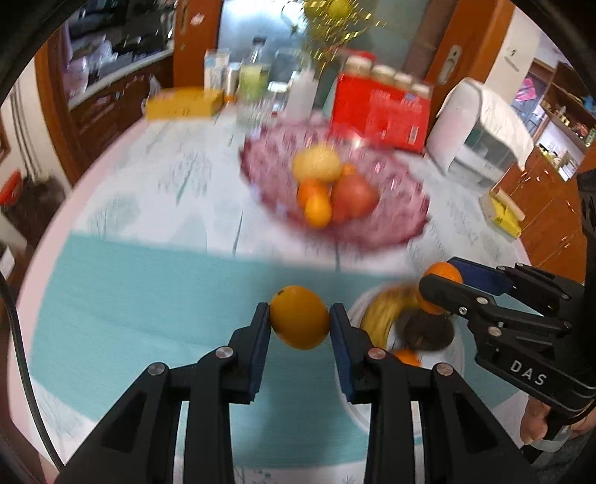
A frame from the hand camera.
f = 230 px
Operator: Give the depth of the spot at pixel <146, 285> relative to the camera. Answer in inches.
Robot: around 8.5 in
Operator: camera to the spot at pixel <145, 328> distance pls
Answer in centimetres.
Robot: around 19.1 cm
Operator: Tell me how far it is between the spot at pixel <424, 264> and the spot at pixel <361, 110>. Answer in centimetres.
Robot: around 33.5 cm
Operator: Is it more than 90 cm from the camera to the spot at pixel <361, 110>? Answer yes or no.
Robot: no
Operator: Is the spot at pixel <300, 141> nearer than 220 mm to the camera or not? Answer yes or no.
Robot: no
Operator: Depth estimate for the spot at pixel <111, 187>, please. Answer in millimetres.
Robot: around 279 mm
